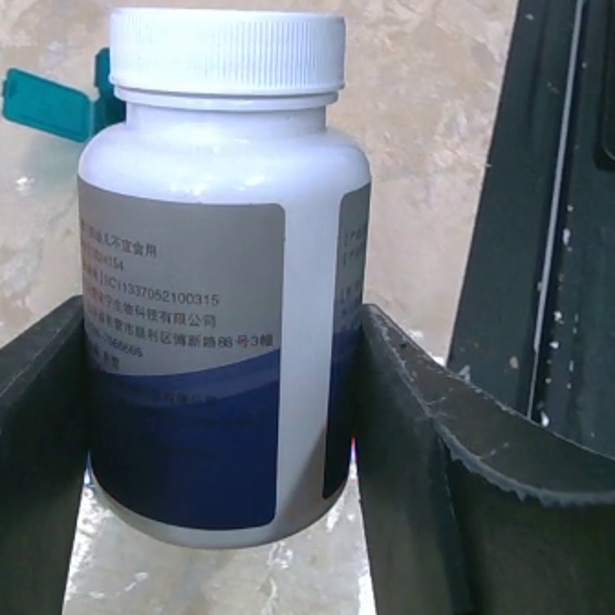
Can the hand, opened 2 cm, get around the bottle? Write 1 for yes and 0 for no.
0

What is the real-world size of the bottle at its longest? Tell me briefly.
Maybe 8.6 cm.

